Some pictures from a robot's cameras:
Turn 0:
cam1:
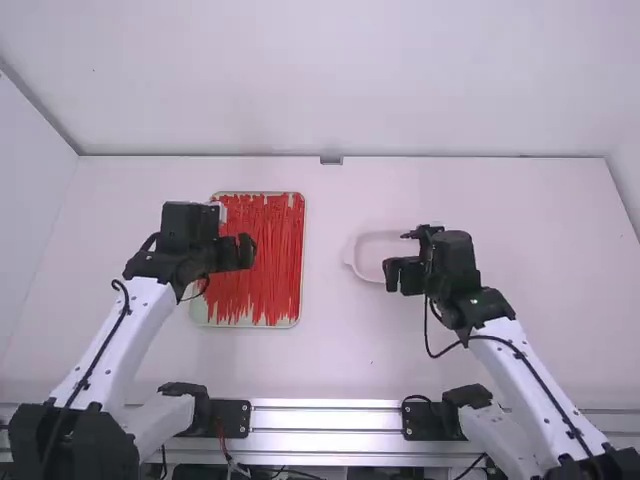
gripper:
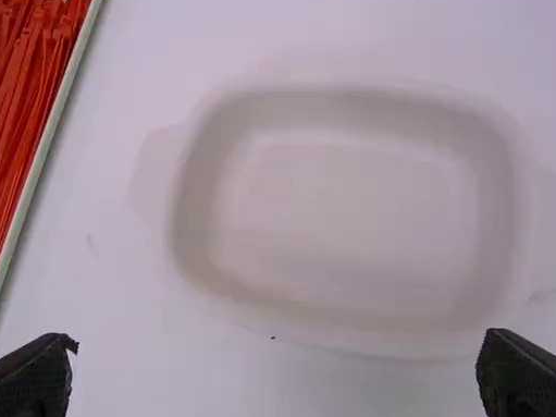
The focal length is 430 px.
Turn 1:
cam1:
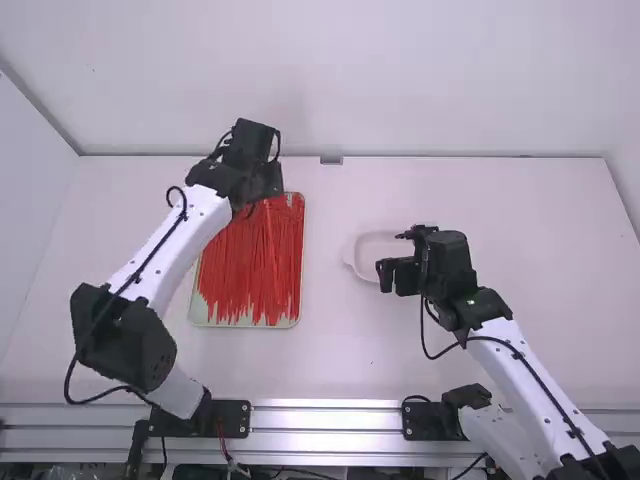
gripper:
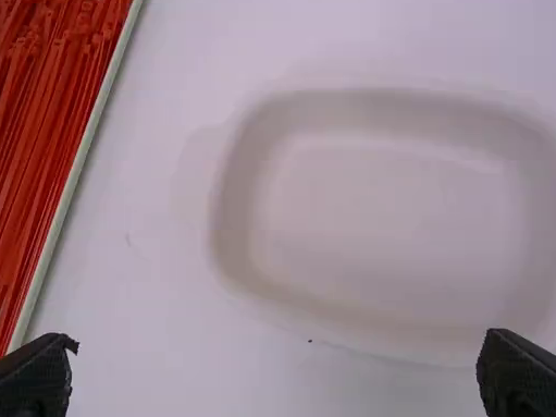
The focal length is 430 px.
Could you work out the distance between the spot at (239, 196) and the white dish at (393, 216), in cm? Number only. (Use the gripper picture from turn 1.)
9.4
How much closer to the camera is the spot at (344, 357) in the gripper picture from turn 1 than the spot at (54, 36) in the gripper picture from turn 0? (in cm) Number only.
7.5
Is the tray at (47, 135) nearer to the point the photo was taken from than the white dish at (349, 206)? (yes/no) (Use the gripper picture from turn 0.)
no
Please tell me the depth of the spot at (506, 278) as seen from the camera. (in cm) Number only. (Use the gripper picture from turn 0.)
20.3
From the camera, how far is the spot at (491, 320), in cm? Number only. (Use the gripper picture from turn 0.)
19.7
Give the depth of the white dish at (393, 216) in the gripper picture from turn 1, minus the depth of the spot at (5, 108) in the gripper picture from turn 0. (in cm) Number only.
-6.3
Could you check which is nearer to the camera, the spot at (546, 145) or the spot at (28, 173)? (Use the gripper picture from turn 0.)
spot at (546, 145)
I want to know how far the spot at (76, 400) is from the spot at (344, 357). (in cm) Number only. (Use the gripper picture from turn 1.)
17.4
